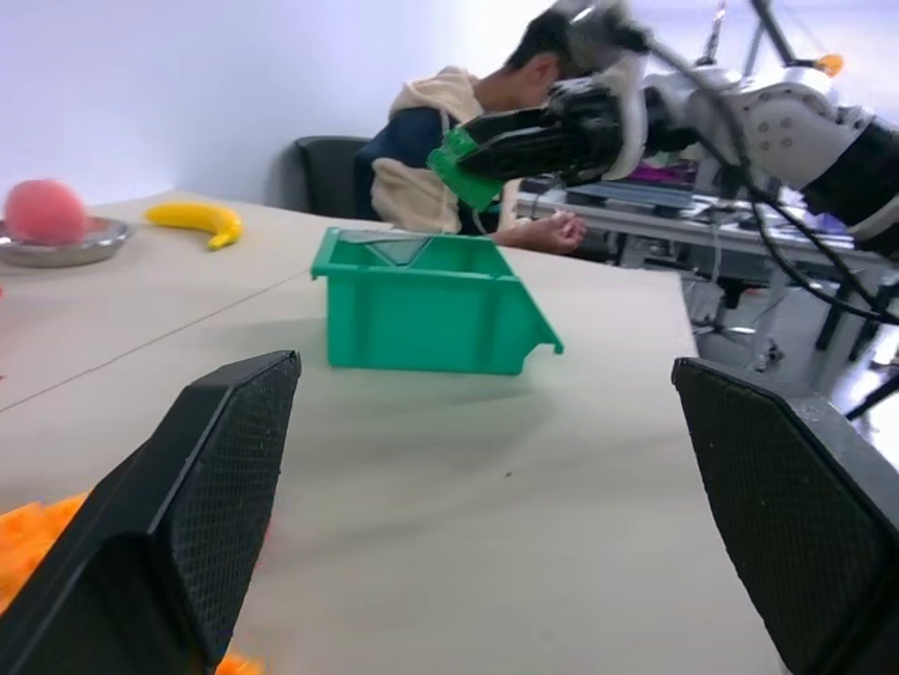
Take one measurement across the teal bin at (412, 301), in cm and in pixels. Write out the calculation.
True size ≈ 13.8 cm
Edges: (328, 297), (537, 307)
Apparent size = √((537 − 328)² + (307 − 297)²) = 209 px
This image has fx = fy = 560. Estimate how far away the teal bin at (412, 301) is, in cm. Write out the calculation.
Distance = focal length × true size / apparent size = 560 × 13.8 / 209 = 37.0 cm
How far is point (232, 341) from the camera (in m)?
0.43
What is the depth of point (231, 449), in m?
0.07
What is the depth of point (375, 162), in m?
1.01
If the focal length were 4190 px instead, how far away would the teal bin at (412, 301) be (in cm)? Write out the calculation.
Distance = focal length × true size / apparent size = 4190 × 13.8 / 209 = 276.7 cm
